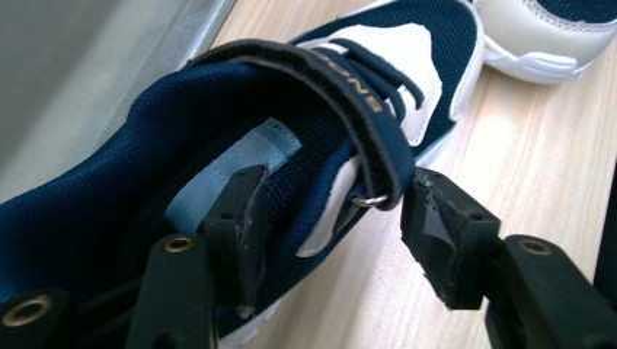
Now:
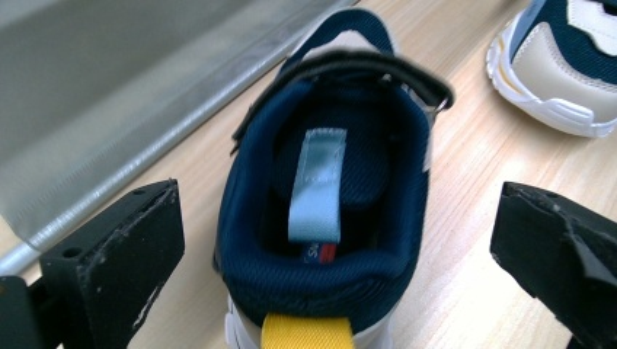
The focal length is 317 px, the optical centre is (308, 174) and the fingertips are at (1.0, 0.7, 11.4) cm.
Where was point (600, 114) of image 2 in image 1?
[583, 60]
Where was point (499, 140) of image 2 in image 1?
[475, 102]
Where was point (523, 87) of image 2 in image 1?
[492, 44]
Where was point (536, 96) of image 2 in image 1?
[508, 52]
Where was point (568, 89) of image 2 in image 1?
[543, 38]
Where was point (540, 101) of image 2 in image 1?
[514, 57]
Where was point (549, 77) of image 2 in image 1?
[519, 28]
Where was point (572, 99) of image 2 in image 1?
[552, 51]
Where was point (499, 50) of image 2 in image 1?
out of view
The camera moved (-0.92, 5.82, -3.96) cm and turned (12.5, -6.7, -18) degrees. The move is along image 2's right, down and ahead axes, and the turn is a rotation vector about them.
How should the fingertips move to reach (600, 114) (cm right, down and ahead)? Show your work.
In image 1: (583, 60)
Lens distortion: small
Without the rotation = (583, 60) rotated by (-12.5, 6.7, 18) degrees = (661, 227)
Parallax in y = 227 - 114 = 113 px
Pixels from centre = 227 - 174 = 53 px
Depth = (focal length * move down - pixels from centre * move ahead) / parallax = (317 * 5.82 - 53 * (-3.96)) / 113 = (1844.94 - (-209.88)) / 113 = 2054.82 / 113 = 18.2 cm
Right of the camera = (x - centre x) * depth / focal length = (600 - 308) * 18.2 / 317 = 16.8 cm
Down from the camera = (y - centre y) * depth / focal length = (114 - 174) * 18.2 / 317 = -3.4 cm
Offset = (right, down, depth) - fingertips = (16.8, -3.4, 18.2) - (1.0, 0.7, 11.4) = (15.8, -4.1, 6.8) cm
If I closed now, would that point be between the fingertips? no
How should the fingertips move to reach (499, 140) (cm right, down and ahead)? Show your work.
In image 1: (475, 102)
Lens distortion: small
Without the rotation = (475, 102) rotated by (-12.5, 6.7, 18) degrees = (528, 233)
Parallax in y = 233 - 140 = 93 px
Pixels from centre = 233 - 174 = 59 px
Depth = (focal length * move down - pixels from centre * move ahead) / parallax = (317 * 5.82 - 59 * (-3.96)) / 93 = (1844.94 - (-233.64)) / 93 = 2078.58 / 93 = 22.4 cm
Right of the camera ~ 13.7 cm
Down from the camera ~ -2.5 cm
Offset = (right, down, depth) - fingertips = (13.7, -2.5, 22.4) - (1.0, 0.7, 11.4) = (12.7, -3.2, 11.0) cm
If I closed now, would that point be between the fingertips? no
